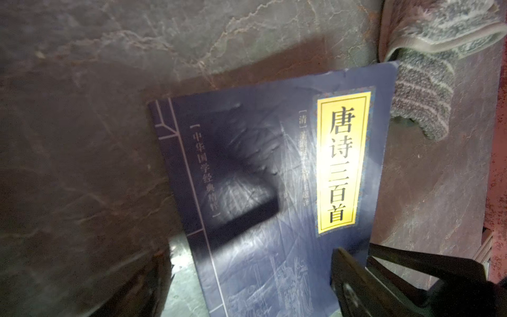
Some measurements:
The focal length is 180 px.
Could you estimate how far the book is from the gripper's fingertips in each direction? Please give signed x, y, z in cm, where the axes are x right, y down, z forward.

1.3, -5.4, 0.7

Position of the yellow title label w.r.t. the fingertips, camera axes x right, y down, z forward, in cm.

5.3, -7.5, 0.9

